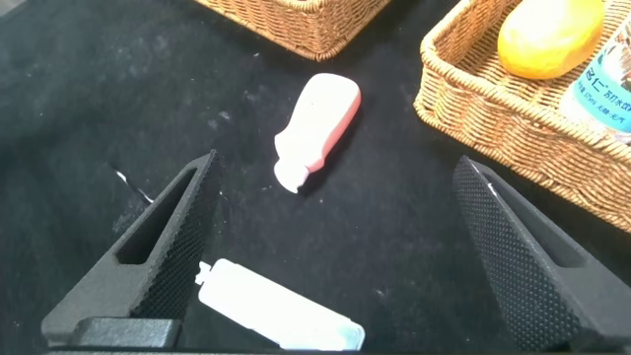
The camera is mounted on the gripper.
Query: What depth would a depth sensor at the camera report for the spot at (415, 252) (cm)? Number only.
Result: 24.0
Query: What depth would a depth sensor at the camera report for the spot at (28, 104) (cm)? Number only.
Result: 41.8
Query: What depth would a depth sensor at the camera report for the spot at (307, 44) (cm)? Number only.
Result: 34.5
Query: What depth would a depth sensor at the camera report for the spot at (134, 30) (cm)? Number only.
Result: 45.2
